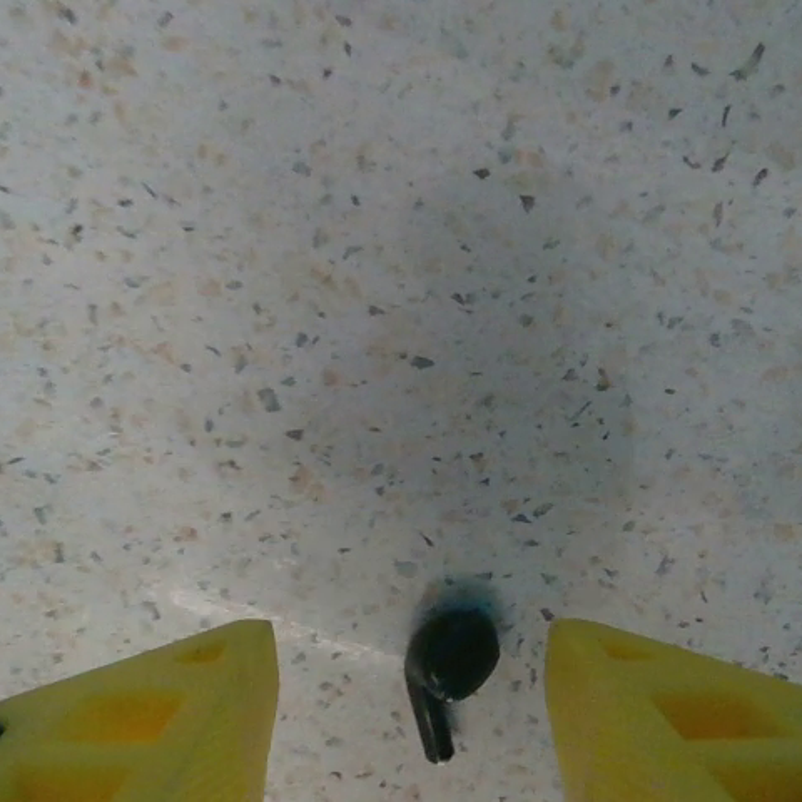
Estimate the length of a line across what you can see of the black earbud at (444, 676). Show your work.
Real span ≈ 1.3 cm
Endpoints: (406, 658), (474, 691)
Span in pixels = sqrt((474 - 406)^2 + (691 - 658)^2) = 76 px
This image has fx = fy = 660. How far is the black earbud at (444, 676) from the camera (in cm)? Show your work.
Distance from the camera = focal length * real span / span in pixels = 660 * 1.3 / 76 = 11.3 cm
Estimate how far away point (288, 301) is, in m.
0.11
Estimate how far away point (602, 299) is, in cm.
10.7
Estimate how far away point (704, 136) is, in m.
0.10
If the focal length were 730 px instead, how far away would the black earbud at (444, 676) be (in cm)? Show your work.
Distance from the camera = focal length * real span / span in pixels = 730 * 1.3 / 76 = 12.5 cm
